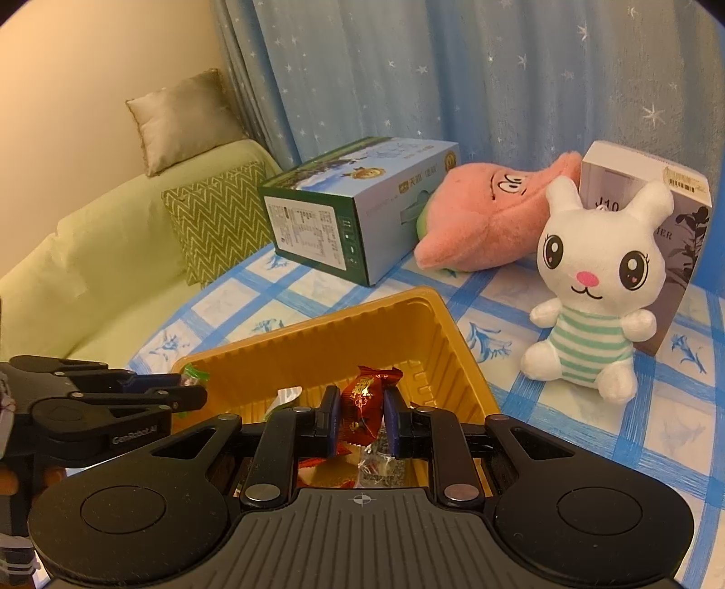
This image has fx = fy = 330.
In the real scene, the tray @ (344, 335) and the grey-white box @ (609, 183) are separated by 285mm, point to point.
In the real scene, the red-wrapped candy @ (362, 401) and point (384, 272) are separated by 334mm, point to point.
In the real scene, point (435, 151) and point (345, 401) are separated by 459mm, point to point.
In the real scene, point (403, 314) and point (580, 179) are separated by 215mm, point to point.
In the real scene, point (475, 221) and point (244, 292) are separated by 340mm, point to point.
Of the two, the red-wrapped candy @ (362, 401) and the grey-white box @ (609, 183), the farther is the grey-white box.
